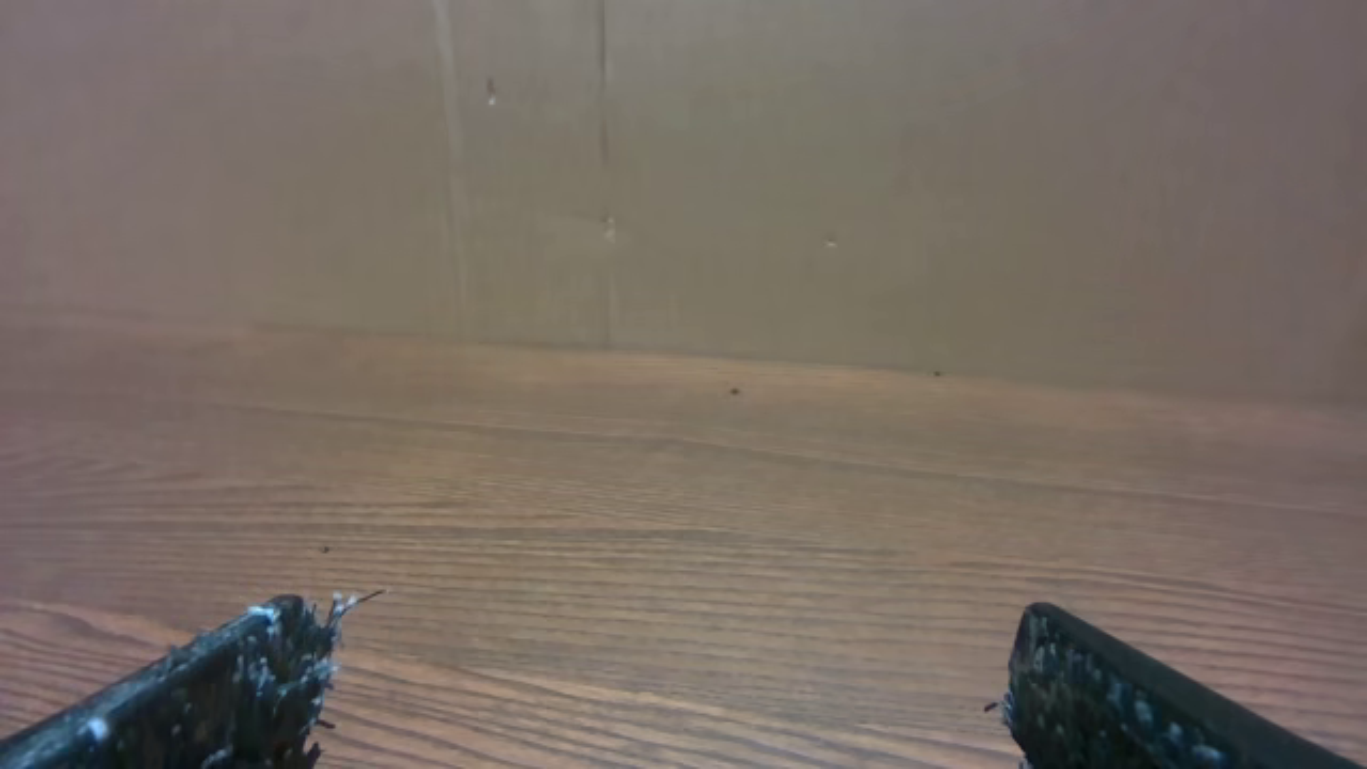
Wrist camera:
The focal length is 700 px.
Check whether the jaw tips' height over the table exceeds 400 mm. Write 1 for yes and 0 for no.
0
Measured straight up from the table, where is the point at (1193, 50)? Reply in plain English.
It's 259 mm up.
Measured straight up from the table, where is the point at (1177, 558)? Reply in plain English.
Its height is 0 mm.
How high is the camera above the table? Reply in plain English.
It's 260 mm up.
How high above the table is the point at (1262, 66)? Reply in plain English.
Its height is 249 mm.
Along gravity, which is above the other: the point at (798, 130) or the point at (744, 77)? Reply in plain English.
The point at (744, 77) is higher.
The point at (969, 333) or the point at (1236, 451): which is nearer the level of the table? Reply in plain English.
The point at (1236, 451) is lower.
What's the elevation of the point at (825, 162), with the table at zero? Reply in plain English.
It's 174 mm up.
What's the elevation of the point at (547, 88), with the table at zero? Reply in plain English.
Its height is 228 mm.
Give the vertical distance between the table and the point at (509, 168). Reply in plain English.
It's 163 mm up.
